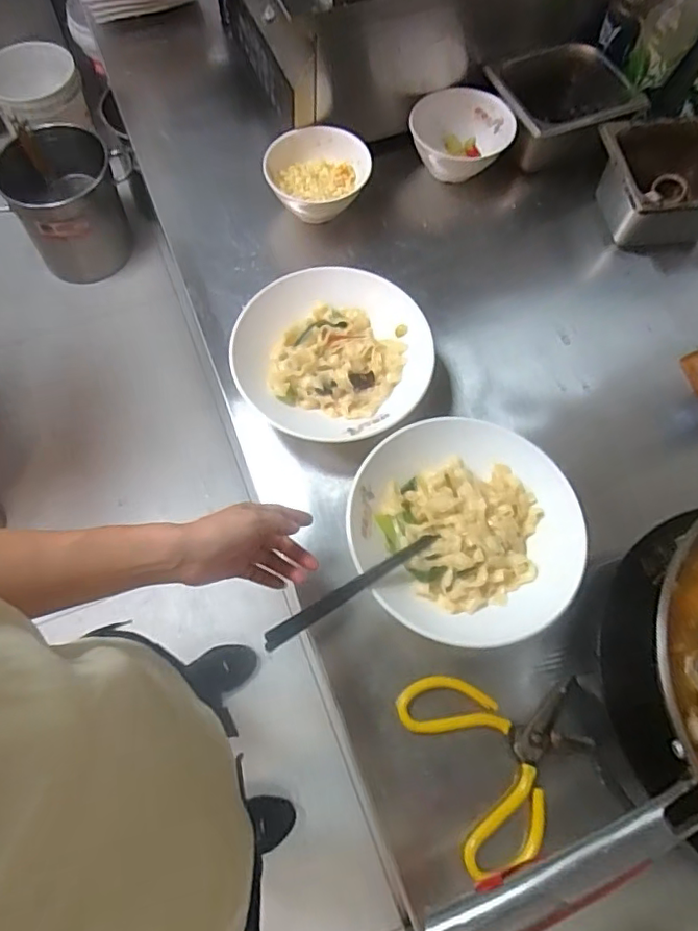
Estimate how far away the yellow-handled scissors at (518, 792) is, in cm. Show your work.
Opposite edges: (477, 688), (478, 888)
Actual size across the view: about 18.5 cm
Size in the image = sqrt((478 - 477)^2 + (888 - 688)^2) = 200 px
Focal length: about 600 px
Distance from the camera = focal length * actual size / size in the image = 600 * 18.5 / 200 = 55.5 cm
